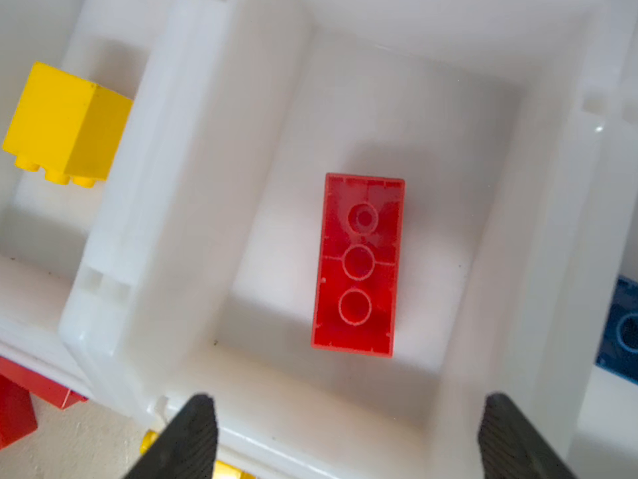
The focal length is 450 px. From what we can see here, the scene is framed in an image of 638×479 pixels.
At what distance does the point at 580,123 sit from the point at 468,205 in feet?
0.26

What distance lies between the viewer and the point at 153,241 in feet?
0.45

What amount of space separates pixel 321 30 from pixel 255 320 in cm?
12.7

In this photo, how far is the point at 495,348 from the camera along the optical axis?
0.404 feet

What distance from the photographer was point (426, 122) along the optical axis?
193 mm

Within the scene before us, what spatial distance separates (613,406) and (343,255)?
12.3 centimetres

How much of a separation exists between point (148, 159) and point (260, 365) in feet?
0.34

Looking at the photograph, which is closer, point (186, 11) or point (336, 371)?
point (186, 11)

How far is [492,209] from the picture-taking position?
0.602ft

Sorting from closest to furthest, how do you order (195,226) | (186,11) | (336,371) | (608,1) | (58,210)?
(608,1) < (186,11) < (195,226) < (336,371) < (58,210)

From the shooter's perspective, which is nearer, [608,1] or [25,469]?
[608,1]

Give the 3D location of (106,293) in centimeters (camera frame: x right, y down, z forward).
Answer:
(-6.2, 1.4, 13.9)

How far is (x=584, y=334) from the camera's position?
115 millimetres

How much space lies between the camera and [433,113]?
0.631 ft

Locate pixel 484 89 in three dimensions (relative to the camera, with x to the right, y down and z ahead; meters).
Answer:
(0.074, -0.062, 0.188)

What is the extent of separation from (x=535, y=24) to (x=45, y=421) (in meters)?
0.27

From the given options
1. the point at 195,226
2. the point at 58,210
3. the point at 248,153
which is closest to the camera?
the point at 195,226

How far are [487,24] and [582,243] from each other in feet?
0.26

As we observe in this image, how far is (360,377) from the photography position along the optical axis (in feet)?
0.66

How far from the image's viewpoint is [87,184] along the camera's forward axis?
0.701ft

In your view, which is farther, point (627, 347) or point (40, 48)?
point (40, 48)

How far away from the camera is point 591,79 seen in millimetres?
112

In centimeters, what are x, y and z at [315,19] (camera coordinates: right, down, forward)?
(-0.1, -9.3, 19.3)
